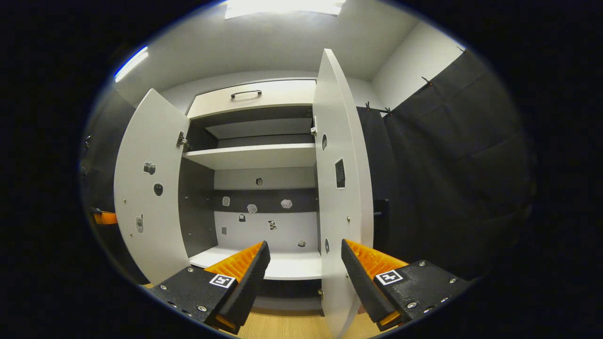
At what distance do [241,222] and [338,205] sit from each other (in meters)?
0.617

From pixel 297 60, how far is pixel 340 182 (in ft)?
7.855

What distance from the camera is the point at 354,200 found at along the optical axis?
16.0cm

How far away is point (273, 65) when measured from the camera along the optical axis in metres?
1.739

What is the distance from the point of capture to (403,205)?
86.0 centimetres

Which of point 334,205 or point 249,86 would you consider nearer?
point 334,205

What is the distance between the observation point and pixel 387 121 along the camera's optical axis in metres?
1.090

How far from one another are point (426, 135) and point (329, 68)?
2.832 ft

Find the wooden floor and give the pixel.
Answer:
[287,326]

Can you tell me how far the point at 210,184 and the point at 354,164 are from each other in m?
0.720

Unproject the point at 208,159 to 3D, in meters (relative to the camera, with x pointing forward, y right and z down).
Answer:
(0.506, -0.366, -0.059)

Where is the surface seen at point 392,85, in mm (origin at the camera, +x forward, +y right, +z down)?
(1414, 1205, -1328)

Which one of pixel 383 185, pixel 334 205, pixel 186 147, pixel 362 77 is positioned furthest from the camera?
pixel 362 77

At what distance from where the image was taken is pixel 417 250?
2.006 ft

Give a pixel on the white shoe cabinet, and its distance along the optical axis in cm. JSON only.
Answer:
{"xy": [252, 98], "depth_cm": 46.7}

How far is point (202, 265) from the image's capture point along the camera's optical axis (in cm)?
34.7

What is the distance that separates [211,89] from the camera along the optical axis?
484 mm

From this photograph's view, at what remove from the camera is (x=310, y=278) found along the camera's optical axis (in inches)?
14.31

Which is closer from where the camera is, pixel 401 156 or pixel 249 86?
pixel 249 86
